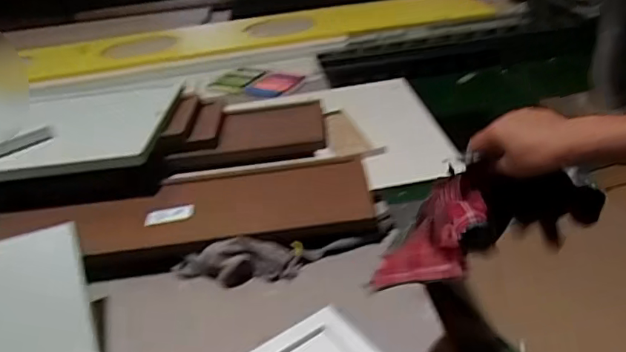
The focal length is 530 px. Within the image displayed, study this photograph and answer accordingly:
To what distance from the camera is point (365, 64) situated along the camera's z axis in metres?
2.690

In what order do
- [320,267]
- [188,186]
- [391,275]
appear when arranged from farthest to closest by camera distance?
1. [188,186]
2. [320,267]
3. [391,275]

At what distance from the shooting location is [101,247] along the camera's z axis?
888mm

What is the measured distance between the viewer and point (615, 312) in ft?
7.101

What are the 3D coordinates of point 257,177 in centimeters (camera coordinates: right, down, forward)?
(-10.9, 0.4, 106.0)

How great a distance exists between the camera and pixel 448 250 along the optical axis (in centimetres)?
57.2

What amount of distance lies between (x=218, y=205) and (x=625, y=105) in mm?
1864

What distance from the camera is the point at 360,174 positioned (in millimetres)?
1051

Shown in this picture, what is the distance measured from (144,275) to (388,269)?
50.3 cm

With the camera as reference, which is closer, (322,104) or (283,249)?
(283,249)

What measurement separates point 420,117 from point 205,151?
1.669ft

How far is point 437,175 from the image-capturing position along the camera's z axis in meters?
1.004

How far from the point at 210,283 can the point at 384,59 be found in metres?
1.971

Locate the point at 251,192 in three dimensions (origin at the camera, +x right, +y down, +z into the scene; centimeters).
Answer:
(-11.9, 3.3, 104.8)

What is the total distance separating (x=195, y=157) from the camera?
3.602 feet

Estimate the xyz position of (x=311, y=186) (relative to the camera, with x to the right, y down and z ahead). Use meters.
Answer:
(-0.001, 0.020, 1.045)

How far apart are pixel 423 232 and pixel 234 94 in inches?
39.21

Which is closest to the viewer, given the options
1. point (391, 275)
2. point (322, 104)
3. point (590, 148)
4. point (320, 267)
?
point (590, 148)

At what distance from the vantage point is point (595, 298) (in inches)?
84.59

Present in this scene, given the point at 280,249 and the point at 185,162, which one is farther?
the point at 185,162

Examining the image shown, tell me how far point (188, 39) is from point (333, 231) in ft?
3.511

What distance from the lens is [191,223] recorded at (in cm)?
96.5

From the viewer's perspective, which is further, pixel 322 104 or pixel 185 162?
pixel 322 104
